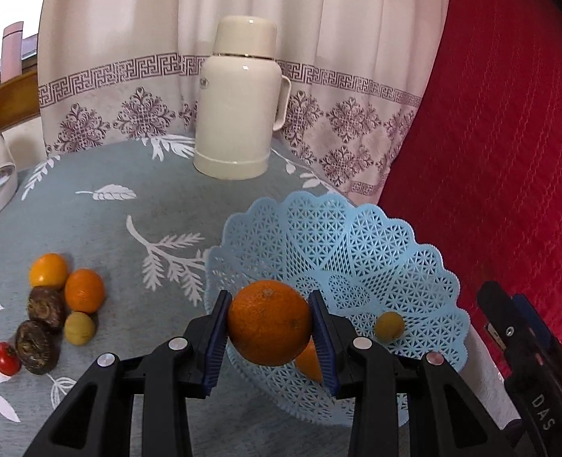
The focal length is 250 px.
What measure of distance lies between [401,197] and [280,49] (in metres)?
0.796

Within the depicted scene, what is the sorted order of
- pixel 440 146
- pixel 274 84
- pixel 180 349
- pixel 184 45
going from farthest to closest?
1. pixel 440 146
2. pixel 184 45
3. pixel 274 84
4. pixel 180 349

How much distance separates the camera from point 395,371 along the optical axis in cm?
6.6

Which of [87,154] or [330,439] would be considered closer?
[330,439]

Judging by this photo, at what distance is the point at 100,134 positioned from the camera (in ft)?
1.364

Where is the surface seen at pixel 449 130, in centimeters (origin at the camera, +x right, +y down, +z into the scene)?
(68.4, -40.1, 76.9)

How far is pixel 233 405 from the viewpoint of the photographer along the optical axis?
130 millimetres

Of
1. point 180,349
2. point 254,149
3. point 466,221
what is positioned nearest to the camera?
point 180,349

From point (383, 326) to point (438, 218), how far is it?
0.888 m

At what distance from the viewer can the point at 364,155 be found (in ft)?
2.850

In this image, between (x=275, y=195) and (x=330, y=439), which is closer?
(x=330, y=439)

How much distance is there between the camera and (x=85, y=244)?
0.203 metres

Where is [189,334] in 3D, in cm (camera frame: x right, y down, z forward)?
(-3.4, 4.0, 8.2)

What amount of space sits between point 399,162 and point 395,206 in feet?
0.657

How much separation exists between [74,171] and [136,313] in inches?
12.66

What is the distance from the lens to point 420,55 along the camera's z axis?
0.681 metres

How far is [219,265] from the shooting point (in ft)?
0.536

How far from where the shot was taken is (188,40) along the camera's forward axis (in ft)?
1.275

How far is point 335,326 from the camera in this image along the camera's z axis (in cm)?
9.0

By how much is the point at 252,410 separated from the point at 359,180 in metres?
0.913

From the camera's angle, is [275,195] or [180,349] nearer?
[180,349]

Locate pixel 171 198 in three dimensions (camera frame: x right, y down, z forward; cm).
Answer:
(-13.9, -4.0, 29.2)

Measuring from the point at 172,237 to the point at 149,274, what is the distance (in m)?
0.051
